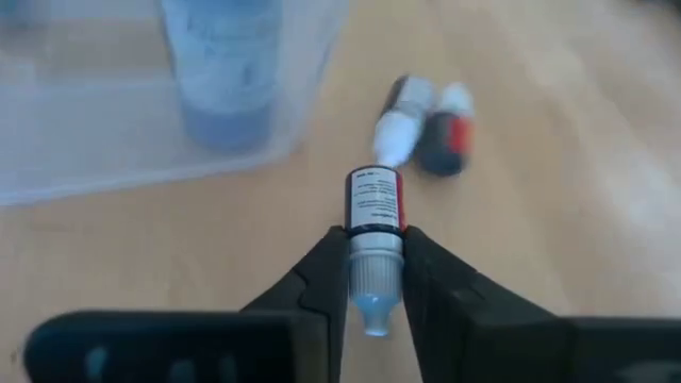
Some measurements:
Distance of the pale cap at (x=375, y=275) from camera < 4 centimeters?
No.
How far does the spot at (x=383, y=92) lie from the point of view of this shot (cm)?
About 16.6 centimeters.
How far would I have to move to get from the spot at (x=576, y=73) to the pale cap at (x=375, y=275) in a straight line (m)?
About 0.205 meters.
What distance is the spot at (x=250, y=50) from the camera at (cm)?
About 8.7 centimeters.
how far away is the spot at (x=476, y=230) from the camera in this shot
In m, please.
About 0.136 meters.
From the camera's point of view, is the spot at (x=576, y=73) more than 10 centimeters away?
Yes.
